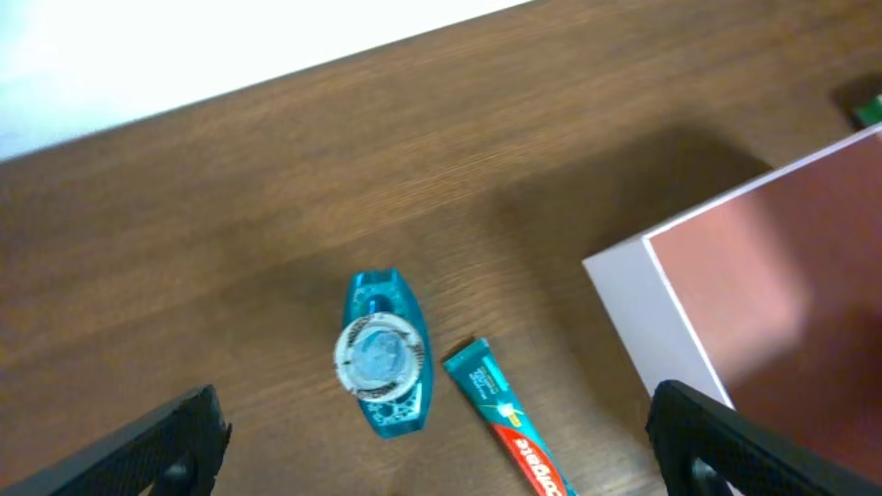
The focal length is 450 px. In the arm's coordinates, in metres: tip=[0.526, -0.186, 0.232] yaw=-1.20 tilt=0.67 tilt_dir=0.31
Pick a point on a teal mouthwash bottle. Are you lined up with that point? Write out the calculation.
Teal mouthwash bottle: pixel (383, 350)
Spot straight below the gripper: (422, 362)
Offset right in the image ≈ -0.016 m
Offset up in the image ≈ 0.011 m
Image right, in the arm's axes = (cos(yaw), sin(yaw)) = (cos(-1.20), sin(-1.20)) = (0.362, -0.932)
Image up, in the arm's axes = (-sin(yaw), cos(yaw)) = (0.932, 0.362)
Move = offset right × image right + offset up × image up = -0.016 × (0.362, -0.932) + 0.011 × (0.932, 0.362) = (0.004, 0.019) m
Target = tip + move = (0.526, -0.186) + (0.004, 0.019) = (0.530, -0.167) m
Distance to move = √(0.004² + 0.019²) = 0.019 m
Lined up (within 0.02 m)? 0.019 < 0.02, so yes
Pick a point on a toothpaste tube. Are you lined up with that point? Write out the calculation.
Toothpaste tube: pixel (473, 369)
Spot straight below the gripper: (422, 362)
Offset right in the image ≈ 0.037 m
Offset up in the image ≈ -0.005 m
Image right, in the arm's axes = (cos(yaw), sin(yaw)) = (cos(-1.20), sin(-1.20)) = (0.362, -0.932)
Image up, in the arm's axes = (-sin(yaw), cos(yaw)) = (0.932, 0.362)
Move = offset right × image right + offset up × image up = 0.037 × (0.362, -0.932) + (-0.005) × (0.932, 0.362) = (0.009, -0.036) m
Target = tip + move = (0.526, -0.186) + (0.009, -0.036) = (0.535, -0.222) m
Distance to move = √(0.009² + (-0.036)²) = 0.037 m
Lined up (within 0.02 m)? 0.037 ≥ 0.02, so no
